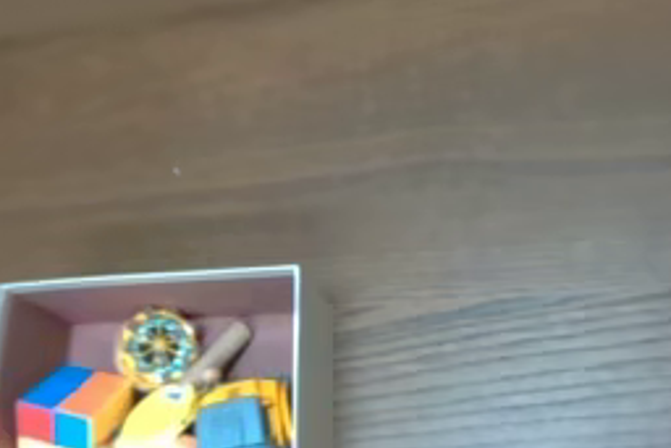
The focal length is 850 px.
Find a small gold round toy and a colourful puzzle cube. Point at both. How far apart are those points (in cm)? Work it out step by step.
Small gold round toy: pixel (155, 339), depth ≈ 54.3 cm
Colourful puzzle cube: pixel (74, 407), depth ≈ 50.1 cm
Difference in the image plane ≈ 5.1 cm
Depth difference = 54.3 − 50.1 = 4.2 cm
Straight-line distance = √(difference in the image plane² + depth difference²) = √(5.1² + 4.2²) = 6.6 cm
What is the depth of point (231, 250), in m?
0.596
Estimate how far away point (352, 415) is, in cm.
52.8
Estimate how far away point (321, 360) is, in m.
0.508
